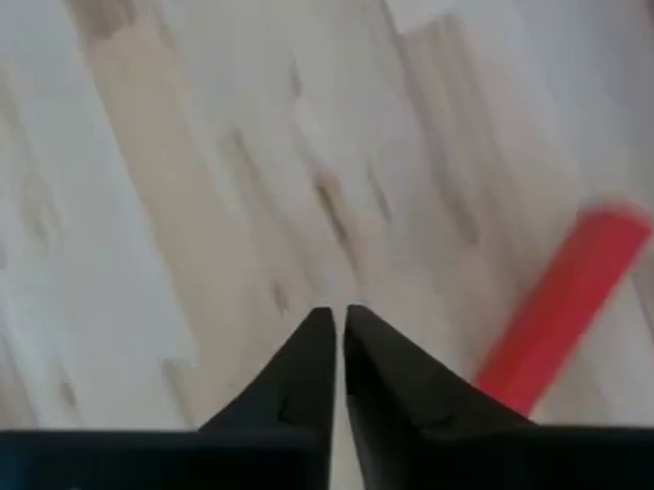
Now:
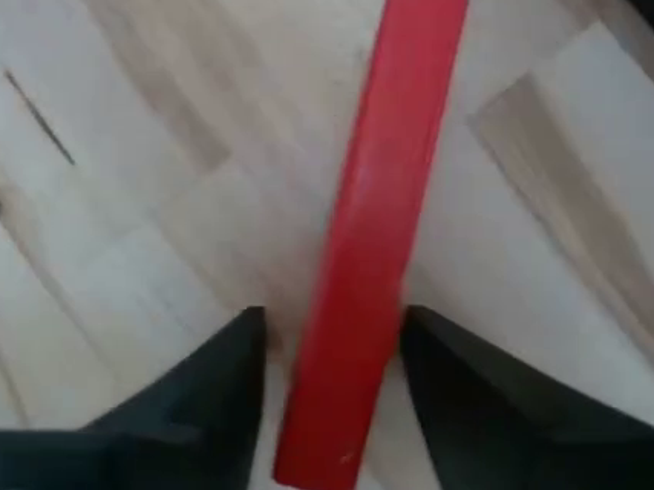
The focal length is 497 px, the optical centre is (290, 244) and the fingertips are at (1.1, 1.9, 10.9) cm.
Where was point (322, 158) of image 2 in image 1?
[532, 252]
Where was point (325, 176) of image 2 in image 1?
[532, 269]
